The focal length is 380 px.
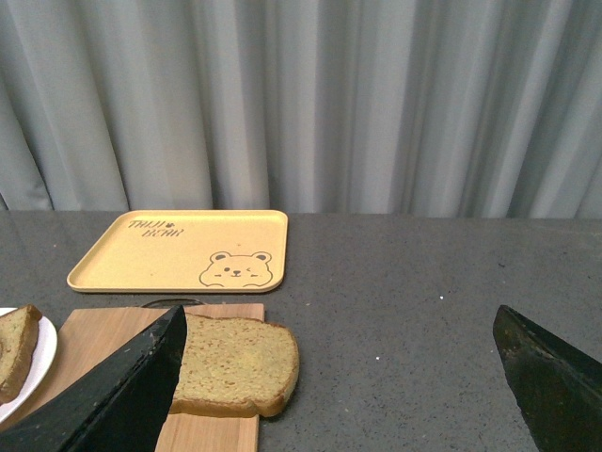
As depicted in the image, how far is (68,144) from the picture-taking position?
0.639 meters

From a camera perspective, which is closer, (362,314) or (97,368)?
(97,368)

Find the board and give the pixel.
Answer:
(102, 334)

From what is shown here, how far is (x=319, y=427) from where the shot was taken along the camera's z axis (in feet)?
1.143

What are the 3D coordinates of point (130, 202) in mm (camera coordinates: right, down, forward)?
(-339, -55, 739)

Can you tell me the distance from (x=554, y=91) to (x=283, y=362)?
63.1 cm

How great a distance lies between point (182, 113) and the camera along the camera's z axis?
2.045 ft

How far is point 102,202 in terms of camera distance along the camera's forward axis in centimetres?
72.0

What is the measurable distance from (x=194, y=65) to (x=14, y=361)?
0.477 metres

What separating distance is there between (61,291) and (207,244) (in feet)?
0.714

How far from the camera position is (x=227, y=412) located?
33.9cm

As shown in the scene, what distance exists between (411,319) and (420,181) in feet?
1.140

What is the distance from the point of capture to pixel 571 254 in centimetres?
60.1

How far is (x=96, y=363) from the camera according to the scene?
395mm

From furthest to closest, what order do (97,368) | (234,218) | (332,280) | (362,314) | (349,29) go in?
1. (234,218)
2. (349,29)
3. (332,280)
4. (362,314)
5. (97,368)

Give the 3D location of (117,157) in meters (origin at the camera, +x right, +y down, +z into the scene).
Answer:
(-0.342, -0.135, 0.690)

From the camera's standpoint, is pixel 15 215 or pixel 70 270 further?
pixel 15 215

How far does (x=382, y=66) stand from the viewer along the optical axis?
603mm
